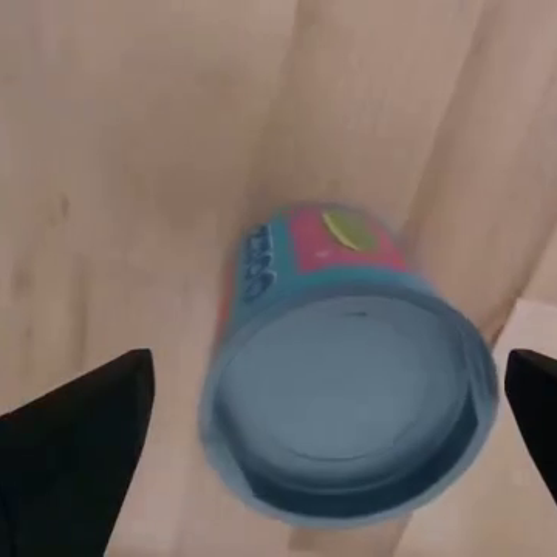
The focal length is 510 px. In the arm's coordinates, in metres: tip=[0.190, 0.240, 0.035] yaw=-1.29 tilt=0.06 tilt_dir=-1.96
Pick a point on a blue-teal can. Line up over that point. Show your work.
Blue-teal can: at (344, 359)
Where the gripper would land: (341, 368)
Gap right in the image ≈ 0.000 m
Gap up in the image ≈ 0.003 m
Image right, in the arm's axes = (cos(yaw), sin(yaw)) = (cos(-1.29), sin(-1.29)) = (0.277, -0.961)
Image up, in the arm's axes = (-sin(yaw), cos(yaw)) = (0.961, 0.277)
Move = gap right × image right + gap up × image up = 0.000 × (0.277, -0.961) + 0.003 × (0.961, 0.277) = (0.003, 0.001) m
New position = tip + move = (0.190, 0.240) + (0.003, 0.001) = (0.193, 0.241) m
Distance to move = √(0.003² + 0.001²) = 0.003 m
Lined up before the move (within 0.02 m)? 0.003 < 0.02, so yes
